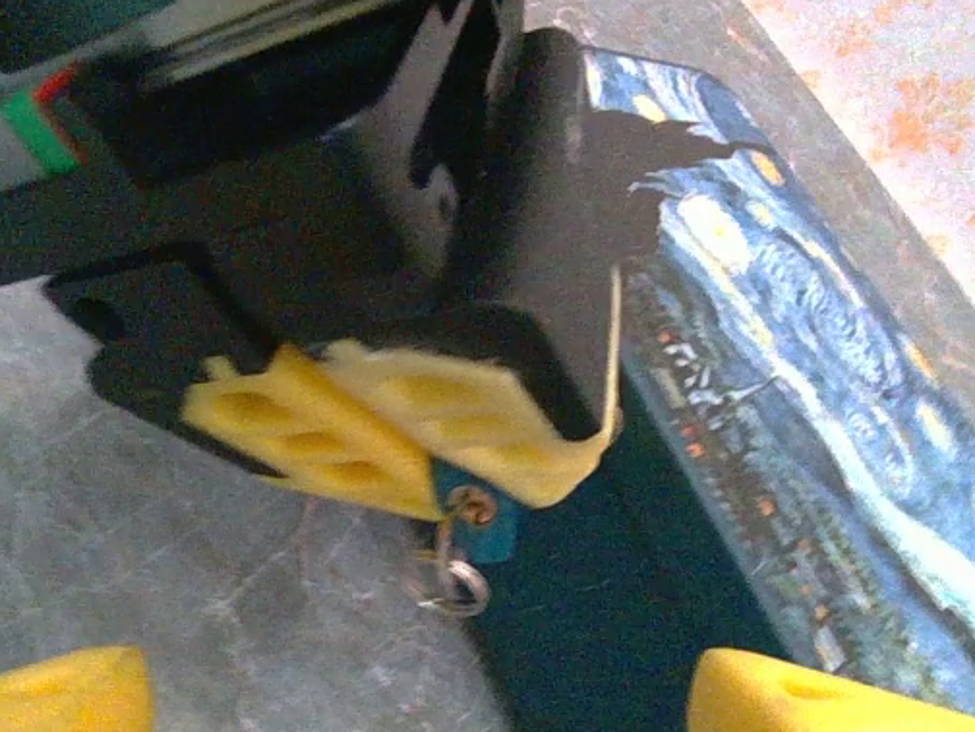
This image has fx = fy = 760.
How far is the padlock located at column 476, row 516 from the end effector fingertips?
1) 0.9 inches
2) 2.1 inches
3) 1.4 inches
3)
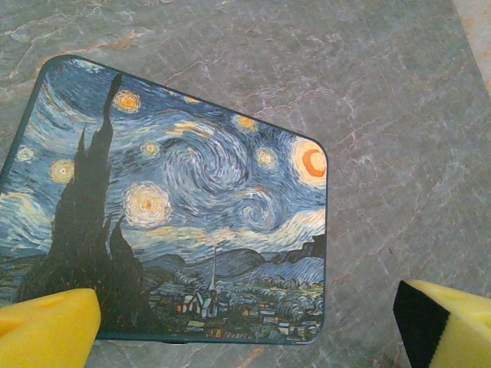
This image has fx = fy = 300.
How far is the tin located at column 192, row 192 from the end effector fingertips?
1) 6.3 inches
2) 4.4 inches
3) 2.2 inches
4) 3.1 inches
4)
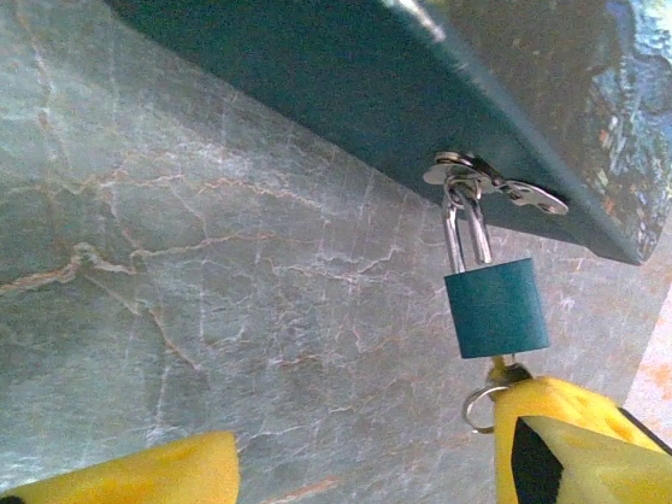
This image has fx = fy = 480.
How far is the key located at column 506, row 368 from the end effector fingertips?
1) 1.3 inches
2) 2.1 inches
2)
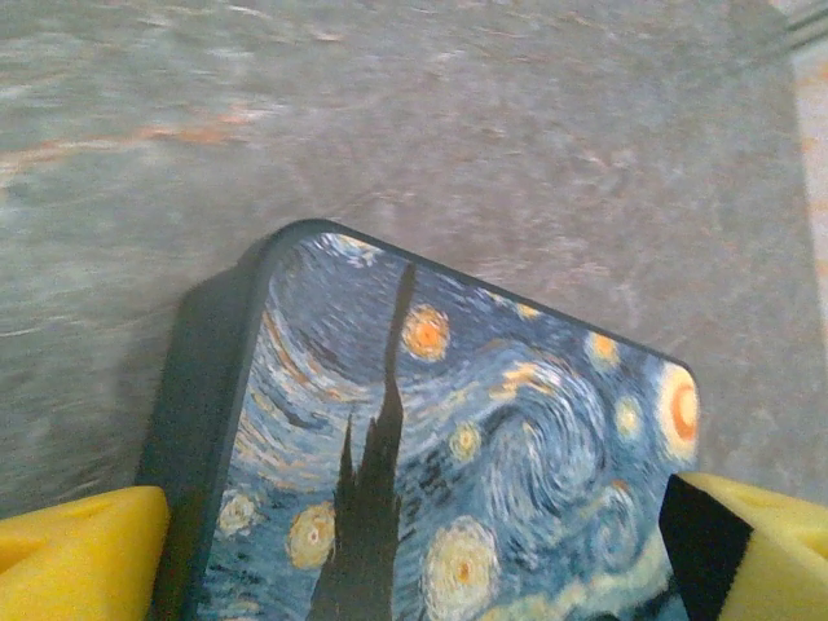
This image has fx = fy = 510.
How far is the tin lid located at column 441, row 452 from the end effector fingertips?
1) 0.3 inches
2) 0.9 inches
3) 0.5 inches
2)
